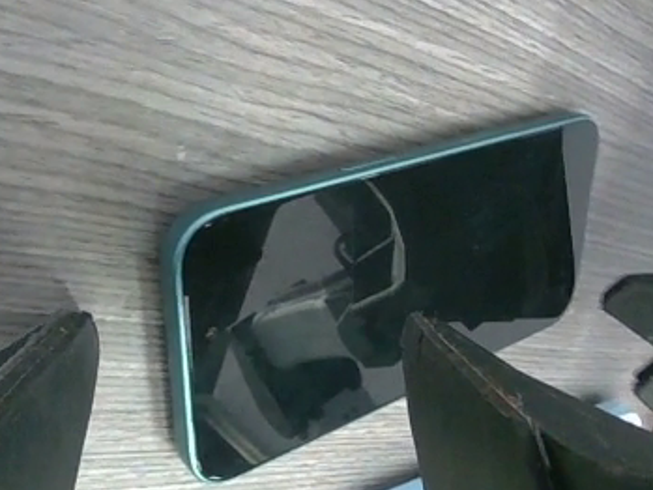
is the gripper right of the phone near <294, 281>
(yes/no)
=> no
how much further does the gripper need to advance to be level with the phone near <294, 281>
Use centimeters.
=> 2.1
